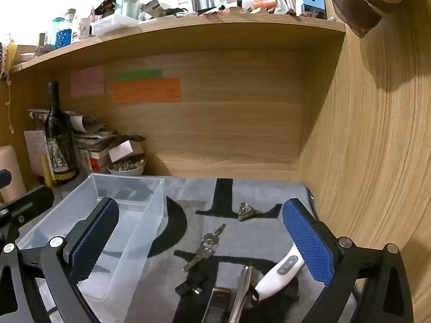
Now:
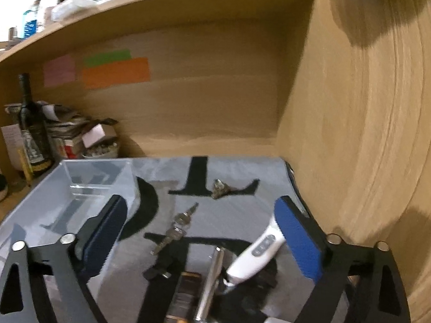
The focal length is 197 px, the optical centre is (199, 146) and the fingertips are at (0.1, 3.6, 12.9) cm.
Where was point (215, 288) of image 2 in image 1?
[244, 303]
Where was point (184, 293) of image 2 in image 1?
[215, 307]
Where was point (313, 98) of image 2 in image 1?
[338, 130]
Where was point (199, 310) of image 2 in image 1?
[230, 322]
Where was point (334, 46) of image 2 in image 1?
[361, 84]
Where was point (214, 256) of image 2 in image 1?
[242, 274]
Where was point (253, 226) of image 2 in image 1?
[277, 247]
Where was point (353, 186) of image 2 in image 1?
[370, 212]
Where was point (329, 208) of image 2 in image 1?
[347, 229]
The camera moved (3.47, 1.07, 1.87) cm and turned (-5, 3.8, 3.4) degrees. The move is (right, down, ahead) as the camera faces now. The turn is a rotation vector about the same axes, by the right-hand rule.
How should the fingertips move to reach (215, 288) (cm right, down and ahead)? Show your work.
Match in image 1: (244, 303)
Lens distortion: too large to triangulate
Estimated depth ≈ 17.7 cm
Right of the camera ≈ 1.8 cm
Down from the camera ≈ 15.9 cm
Offset = (right, down, depth) - fingertips = (1.8, 15.9, 17.7) - (0.1, 3.6, 12.9) = (1.7, 12.3, 4.8) cm
If I closed now, would that point be between the fingertips? no
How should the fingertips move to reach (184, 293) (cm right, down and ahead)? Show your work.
Match in image 1: (215, 307)
Lens distortion: too large to triangulate
Estimated depth ≈ 16.7 cm
Right of the camera ≈ -1.7 cm
Down from the camera ≈ 15.7 cm
Offset = (right, down, depth) - fingertips = (-1.7, 15.7, 16.7) - (0.1, 3.6, 12.9) = (-1.8, 12.1, 3.8) cm
If I closed now, would that point be between the fingertips? no
